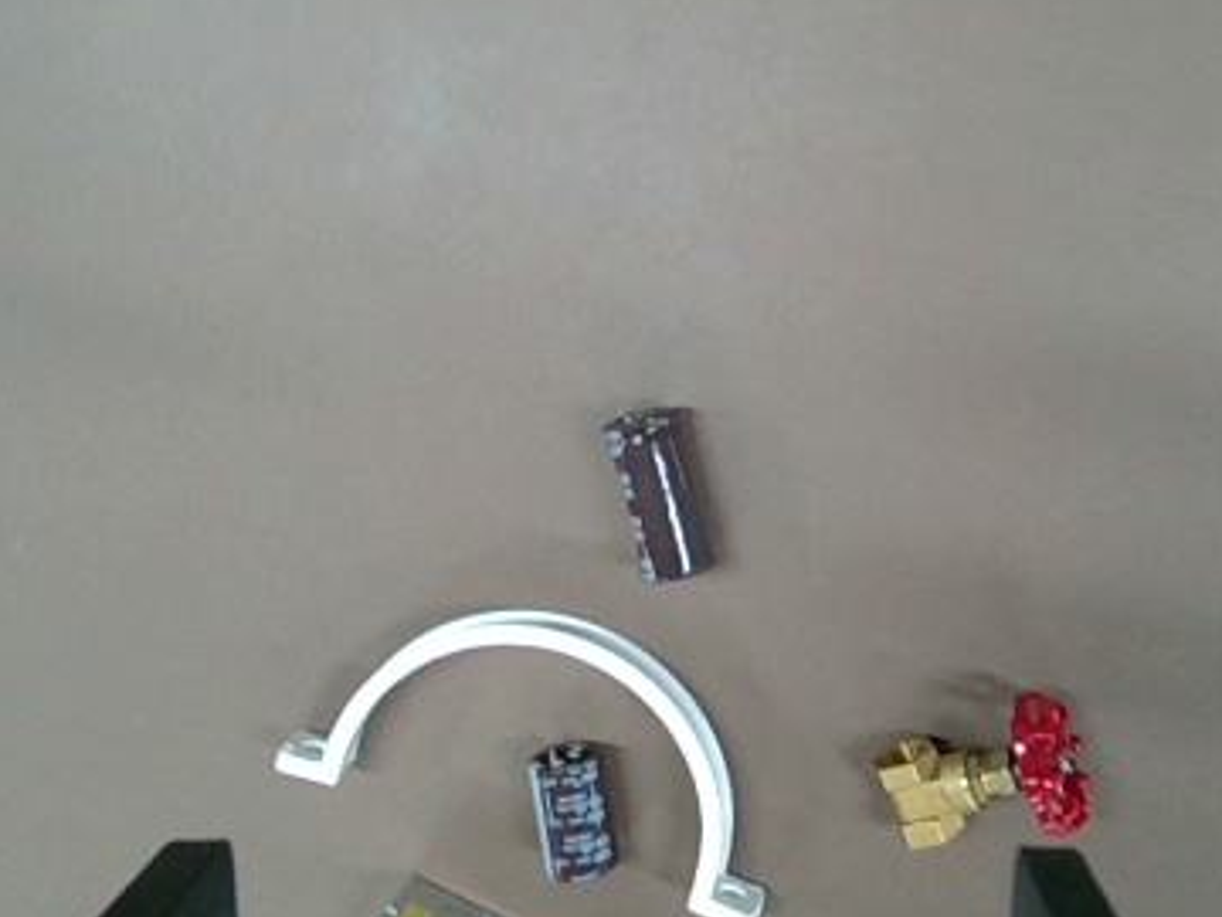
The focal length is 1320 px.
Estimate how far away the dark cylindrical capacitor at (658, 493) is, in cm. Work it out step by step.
Actual size: about 6.3 cm
Edge pixels: (643, 413), (675, 580)
Size in the image = sqrt((675 - 643)^2 + (580 - 413)^2) = 170 px
Distance = focal length * actual size / size in the image = 1320 * 6.3 / 170 = 48.9 cm
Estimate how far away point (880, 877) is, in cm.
52.0
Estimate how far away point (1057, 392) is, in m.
0.486
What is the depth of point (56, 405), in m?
0.535
